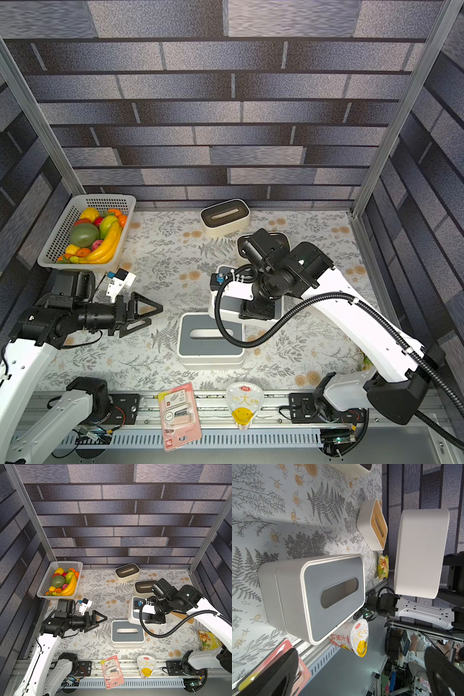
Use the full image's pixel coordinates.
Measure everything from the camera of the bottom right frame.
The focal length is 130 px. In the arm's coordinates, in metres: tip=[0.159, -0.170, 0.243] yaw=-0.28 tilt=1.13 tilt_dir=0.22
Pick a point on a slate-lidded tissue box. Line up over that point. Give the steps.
Slate-lidded tissue box: pixel (313, 576)
Going straight down, the gripper lands at: (232, 612)
Error right in the image ≈ 0.052 m
Error up in the image ≈ 0.052 m
Image right, in the arm's axes = (cos(yaw), sin(yaw)) = (cos(-0.28), sin(-0.28)) = (0.961, -0.276)
Image up, in the arm's axes = (-sin(yaw), cos(yaw)) = (0.276, 0.961)
Move = error right × image right + error up × image up = 0.052 × (0.961, -0.276) + 0.052 × (0.276, 0.961) = (0.064, 0.036) m
Goal = tip + move = (0.159, -0.170) + (0.064, 0.036) = (0.223, -0.134) m
Length of the move = √(0.064² + 0.036²) = 0.073 m
Lined up before the move (within 0.02 m)? 0.073 ≥ 0.02, so no
